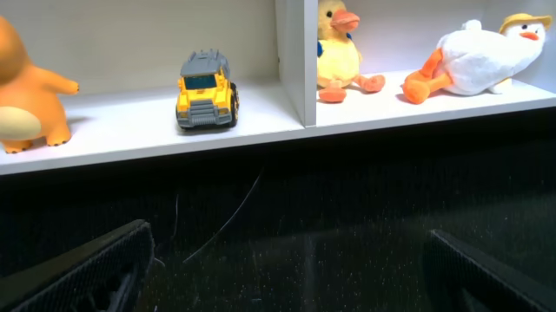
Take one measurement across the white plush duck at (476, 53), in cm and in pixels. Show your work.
Real size ≈ 8.9 cm
Endpoints: (472, 20), (482, 91)
Size in pixels = √((482 − 472)² + (91 − 20)²) = 72 px
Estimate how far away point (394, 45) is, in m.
0.412
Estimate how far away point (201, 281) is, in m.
0.259
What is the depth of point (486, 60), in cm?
31.0
